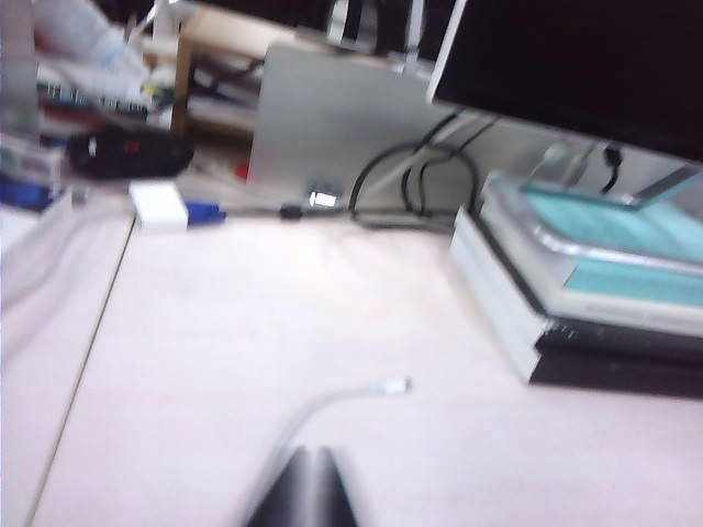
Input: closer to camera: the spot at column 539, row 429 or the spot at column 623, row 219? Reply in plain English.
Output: The spot at column 539, row 429.
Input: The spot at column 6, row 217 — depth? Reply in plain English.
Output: Roughly 14.5 inches.
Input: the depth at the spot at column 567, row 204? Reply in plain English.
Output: 19.8 inches from the camera.
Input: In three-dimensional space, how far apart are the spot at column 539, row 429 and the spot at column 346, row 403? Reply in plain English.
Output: About 5.7 inches apart.
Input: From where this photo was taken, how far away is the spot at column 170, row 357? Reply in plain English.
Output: The depth is 13.0 inches.
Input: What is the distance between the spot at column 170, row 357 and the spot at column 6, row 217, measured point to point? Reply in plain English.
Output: 6.7 inches
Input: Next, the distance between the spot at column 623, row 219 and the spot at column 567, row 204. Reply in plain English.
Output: My estimate is 2.5 inches.
